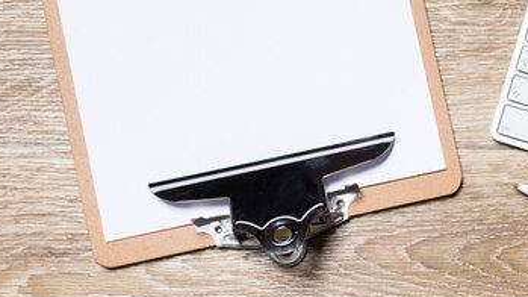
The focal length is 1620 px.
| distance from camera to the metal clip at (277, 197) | 95.9 cm |
